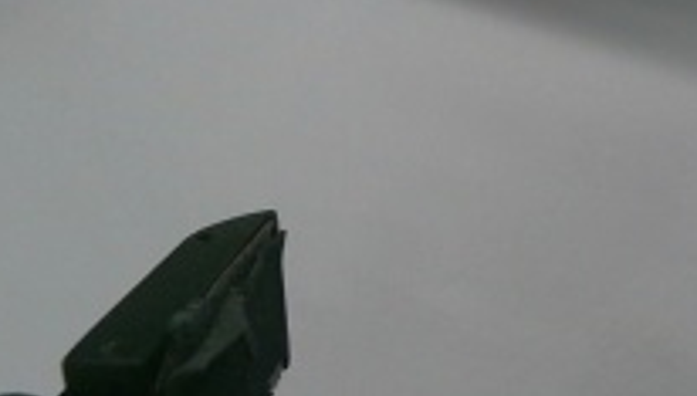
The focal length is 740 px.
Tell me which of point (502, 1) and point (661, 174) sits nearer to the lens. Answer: Point (661, 174).
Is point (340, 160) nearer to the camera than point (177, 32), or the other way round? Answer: Point (340, 160).
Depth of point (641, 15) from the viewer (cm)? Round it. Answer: Around 22cm.
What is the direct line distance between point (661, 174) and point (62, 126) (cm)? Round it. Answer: Around 18cm.
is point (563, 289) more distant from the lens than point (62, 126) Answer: Nope.
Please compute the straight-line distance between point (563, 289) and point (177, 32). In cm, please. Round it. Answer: Around 17cm.
